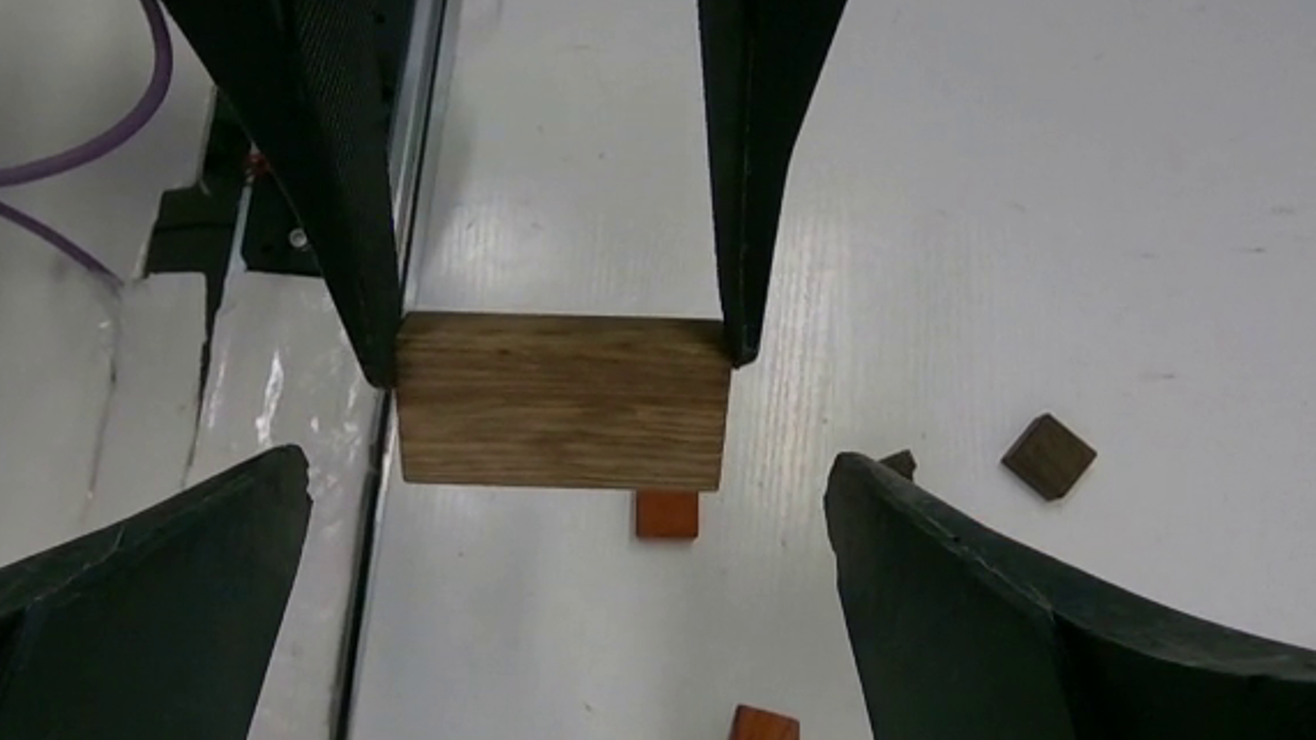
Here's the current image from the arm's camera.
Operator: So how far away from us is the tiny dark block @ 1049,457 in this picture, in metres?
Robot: 0.429
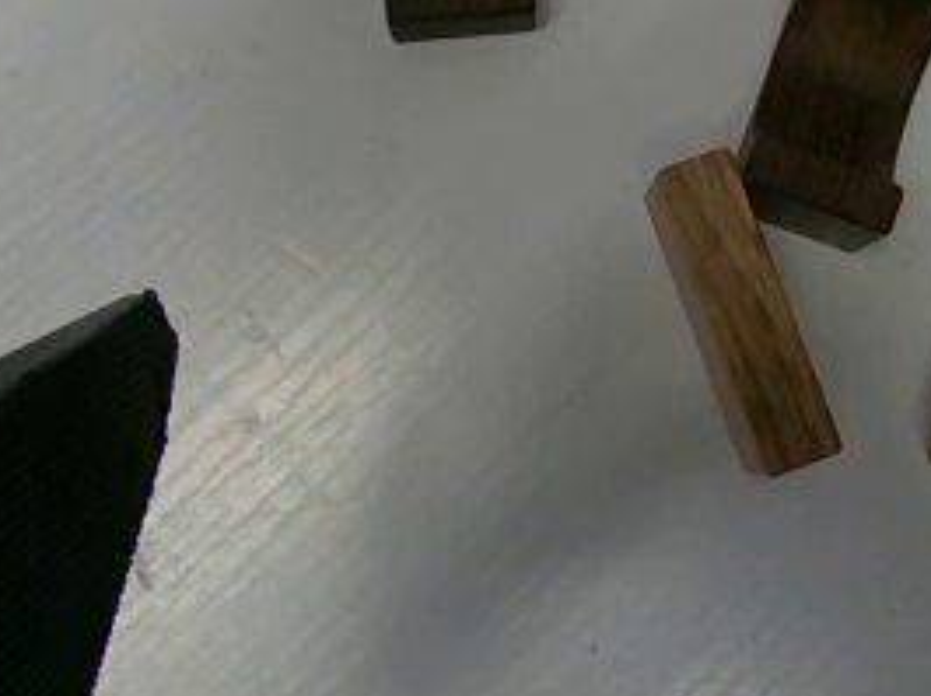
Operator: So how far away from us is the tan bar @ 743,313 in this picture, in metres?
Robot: 0.249
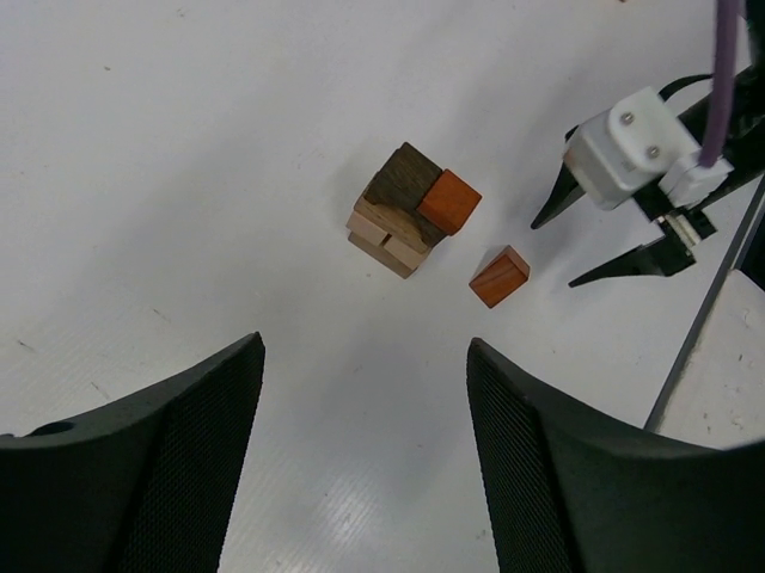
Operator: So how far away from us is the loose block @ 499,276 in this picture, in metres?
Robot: 0.399
